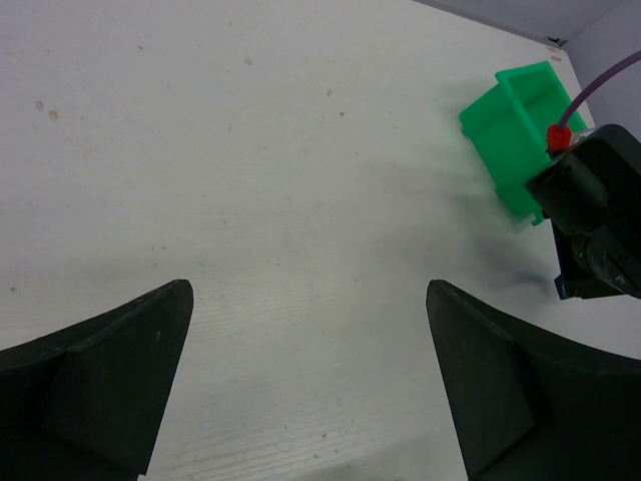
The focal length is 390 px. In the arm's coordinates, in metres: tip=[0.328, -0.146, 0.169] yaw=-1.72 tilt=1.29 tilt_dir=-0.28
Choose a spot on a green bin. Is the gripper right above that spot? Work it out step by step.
Green bin: pixel (506, 124)
Going straight down, the gripper lands at: (218, 361)
Offset right in the picture ≈ 0.302 m
Offset up in the picture ≈ 0.286 m
Picture right, in the arm's axes = (cos(yaw), sin(yaw)) = (cos(-1.72), sin(-1.72)) = (-0.149, -0.989)
Picture up, in the arm's axes = (-sin(yaw), cos(yaw)) = (0.989, -0.149)
Move = offset right · picture right + offset up · picture up = 0.302 · (-0.149, -0.989) + 0.286 · (0.989, -0.149) = (0.238, -0.341) m
Target = tip + move = (0.328, -0.146) + (0.238, -0.341) = (0.566, -0.487) m
Distance to move = √(0.238² + (-0.341)²) = 0.416 m
Lined up (within 0.02 m)? 0.416 ≥ 0.02, so no
